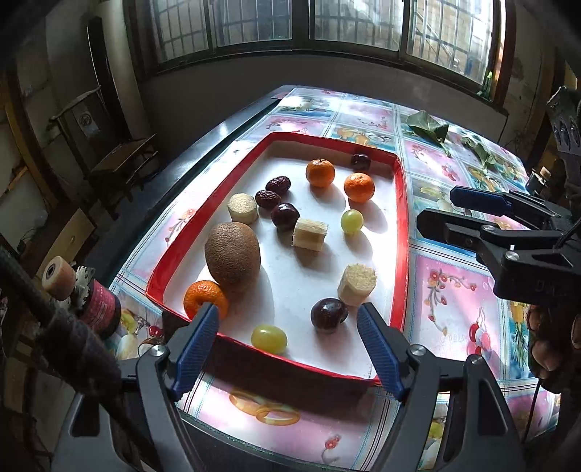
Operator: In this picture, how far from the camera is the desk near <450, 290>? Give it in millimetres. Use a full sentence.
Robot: From where the picture was taken, the desk near <450, 290> is about 184 mm away.
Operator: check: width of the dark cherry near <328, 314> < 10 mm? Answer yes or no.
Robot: no
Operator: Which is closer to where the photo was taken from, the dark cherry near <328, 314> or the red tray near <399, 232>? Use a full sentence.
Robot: Comparing how far the dark cherry near <328, 314> and the red tray near <399, 232> are from the camera, the nearer is the dark cherry.
